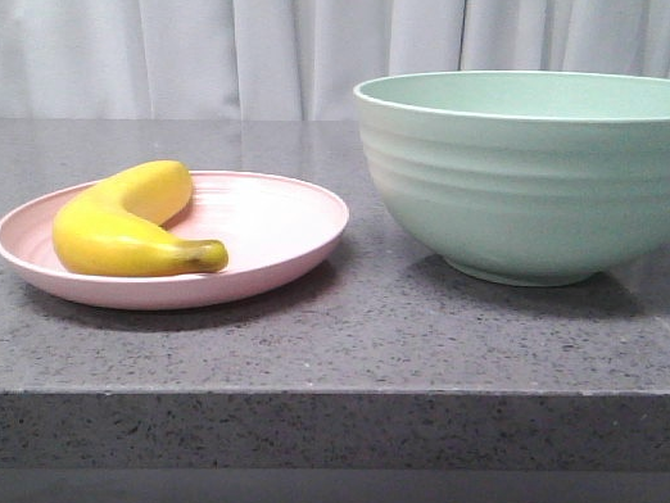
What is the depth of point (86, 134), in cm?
85.3
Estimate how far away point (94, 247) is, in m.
0.283
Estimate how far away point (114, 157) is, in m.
0.876
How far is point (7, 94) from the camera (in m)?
0.826
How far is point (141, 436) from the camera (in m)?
0.260
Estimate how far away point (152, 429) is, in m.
0.259
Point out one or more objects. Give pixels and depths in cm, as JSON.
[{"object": "yellow banana", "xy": [116, 227], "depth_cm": 28.5}, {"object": "pink plate", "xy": [275, 225], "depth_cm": 42.9}, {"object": "green ribbed bowl", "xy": [512, 179], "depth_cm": 27.0}]
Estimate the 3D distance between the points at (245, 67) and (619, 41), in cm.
47.5
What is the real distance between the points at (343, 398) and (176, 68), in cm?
67.9
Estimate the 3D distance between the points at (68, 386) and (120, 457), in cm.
3.7
